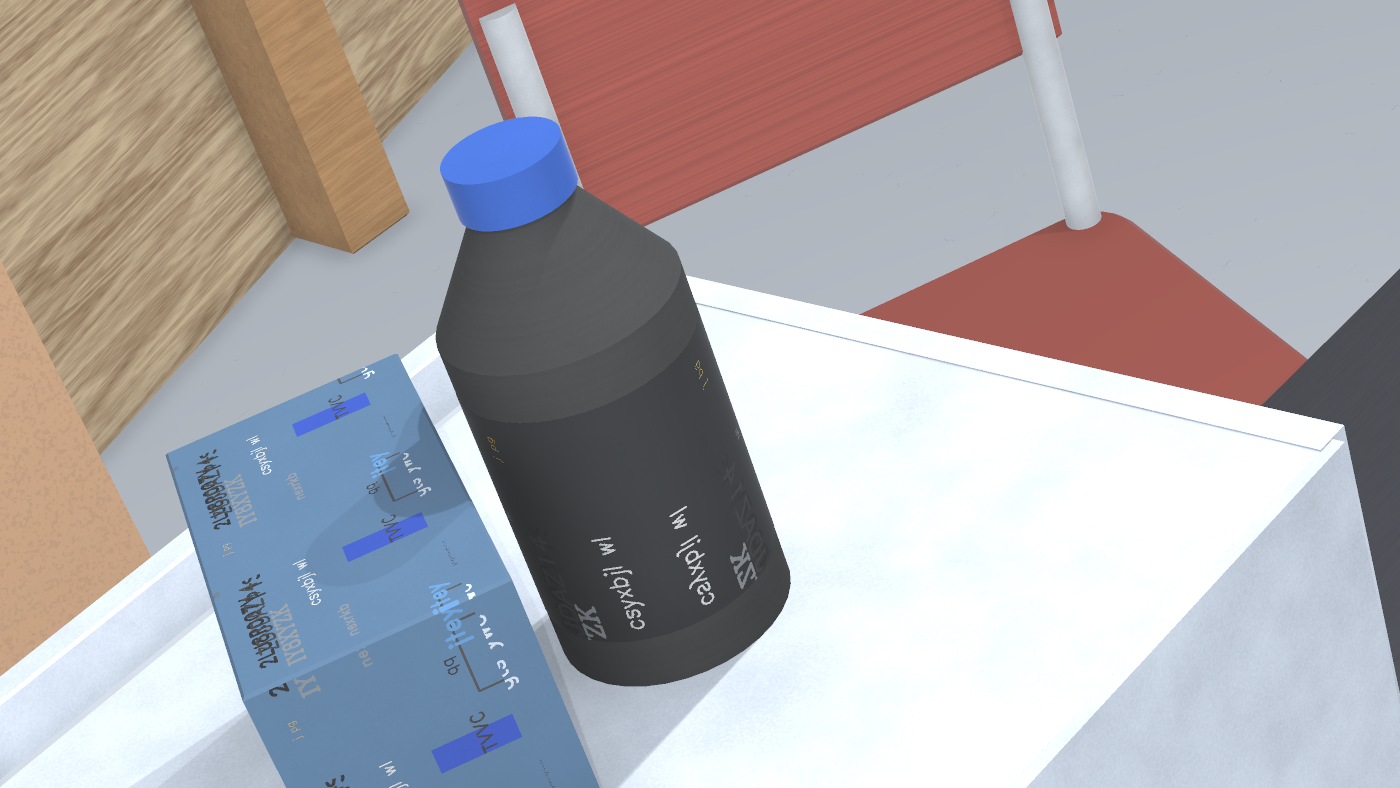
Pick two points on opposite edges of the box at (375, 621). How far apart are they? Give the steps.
True span ≈ 6.4 cm
Edge pixels: (236, 681), (505, 567)
Span in the image = sqrt((505 - 236)^2 + (681 - 567)^2) = 292 px
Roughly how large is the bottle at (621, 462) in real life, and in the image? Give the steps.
True span ≈ 14.8 cm
Edge pixels: (487, 126), (705, 671)
Span in the image = sqrt((705 - 487)^2 + (671 - 126)^2) = 587 px
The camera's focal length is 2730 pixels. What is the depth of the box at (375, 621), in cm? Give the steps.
Depth = focal length * true span / span in the image = 2730 * 6.4 / 292 = 59.8 cm
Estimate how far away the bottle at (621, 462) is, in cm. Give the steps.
Depth = focal length * true span / span in the image = 2730 * 14.8 / 587 = 68.8 cm
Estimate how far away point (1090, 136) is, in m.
3.204
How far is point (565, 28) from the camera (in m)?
1.928
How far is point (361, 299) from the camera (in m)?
3.408
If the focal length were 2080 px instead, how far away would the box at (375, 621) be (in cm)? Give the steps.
Depth = focal length * true span / span in the image = 2080 * 6.4 / 292 = 45.6 cm
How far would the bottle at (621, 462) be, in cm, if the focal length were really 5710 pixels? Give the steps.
Depth = focal length * true span / span in the image = 5710 * 14.8 / 587 = 144.0 cm
